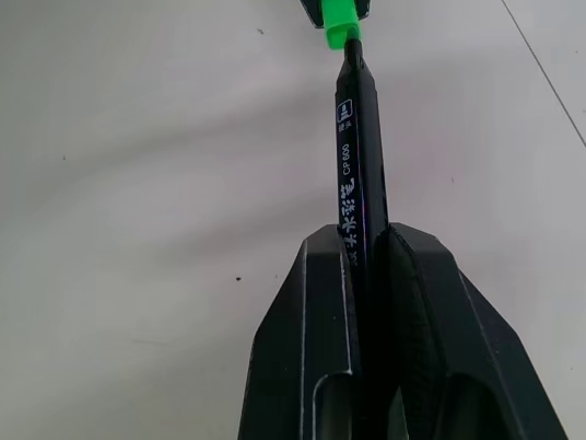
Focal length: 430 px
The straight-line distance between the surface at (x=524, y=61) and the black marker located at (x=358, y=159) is 173 mm.
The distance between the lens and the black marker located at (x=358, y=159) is 99 mm.
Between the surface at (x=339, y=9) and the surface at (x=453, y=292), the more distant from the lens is the surface at (x=339, y=9).
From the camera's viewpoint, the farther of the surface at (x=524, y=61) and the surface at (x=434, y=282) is the surface at (x=524, y=61).
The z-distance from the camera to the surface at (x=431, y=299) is 65 mm.
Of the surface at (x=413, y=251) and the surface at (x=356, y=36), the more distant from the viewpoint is the surface at (x=356, y=36).
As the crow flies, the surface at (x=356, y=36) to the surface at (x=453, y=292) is 82 mm.
